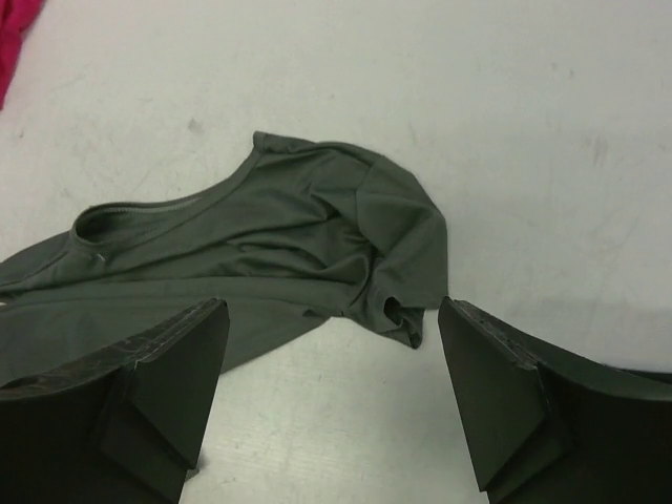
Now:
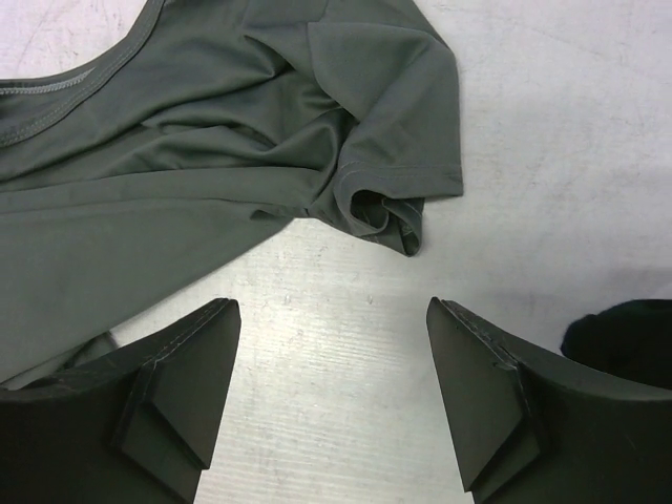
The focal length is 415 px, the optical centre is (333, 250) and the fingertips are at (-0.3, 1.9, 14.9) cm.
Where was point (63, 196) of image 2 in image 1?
[158, 289]
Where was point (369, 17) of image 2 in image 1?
[392, 190]
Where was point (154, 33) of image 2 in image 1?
[244, 183]
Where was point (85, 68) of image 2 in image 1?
[185, 200]
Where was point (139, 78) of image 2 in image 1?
[228, 211]
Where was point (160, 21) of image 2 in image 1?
[249, 176]
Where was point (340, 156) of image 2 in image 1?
[372, 277]
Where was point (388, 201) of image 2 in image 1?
[401, 309]
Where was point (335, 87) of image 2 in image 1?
[371, 232]
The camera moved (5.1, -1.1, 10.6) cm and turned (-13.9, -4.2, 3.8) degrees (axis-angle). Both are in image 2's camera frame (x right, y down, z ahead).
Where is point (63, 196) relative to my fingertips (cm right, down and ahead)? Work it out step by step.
Same point in image 1: (158, 289)
Lens distortion: small
With the camera's turn undone = (158, 289) rotated by (13.9, 4.2, -3.8) degrees = (192, 198)
Disparity in x = 192 - 63 = 129 px
Pixels from centre = 192 - 333 = -141 px
Depth = (focal length × move right - pixels from centre × move ahead) / disparity = (415 × 5.1 - (-141) × 10.6) / 129 = (2116.5 - (-1494.6)) / 129 = 3611.1 / 129 = 28.0 cm
Right of the camera ≈ -18.5 cm
Down from the camera ≈ -3.7 cm
From the fingertips = (right, down, depth) - fingertips = (-18.5, -3.7, 28.0) - (-0.3, 1.9, 14.9) = (-18.2, -5.6, 13.1) cm
If I closed now, would that point be between the fingertips? no
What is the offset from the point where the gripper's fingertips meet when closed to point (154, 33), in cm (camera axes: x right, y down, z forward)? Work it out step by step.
Same point in image 1: (244, 183)
Lens distortion: small
With the camera's turn undone = (244, 183) rotated by (13.9, 4.2, -3.8) degrees = (262, 81)
Disparity in x = 262 - 154 = 108 px
Pixels from centre = 262 - 333 = -71 px
Depth = (focal length × move right - pixels from centre × move ahead) / disparity = (415 × 5.1 - (-71) × 10.6) / 108 = (2116.5 - (-752.6)) / 108 = 2869.1 / 108 = 26.6 cm
Right of the camera ≈ -11.6 cm
Down from the camera ≈ -14.1 cm
From the fingertips = (right, down, depth) - fingertips = (-11.6, -14.1, 26.6) - (-0.3, 1.9, 14.9) = (-11.3, -16.0, 11.7) cm
If I closed now, would that point be between the fingertips? no
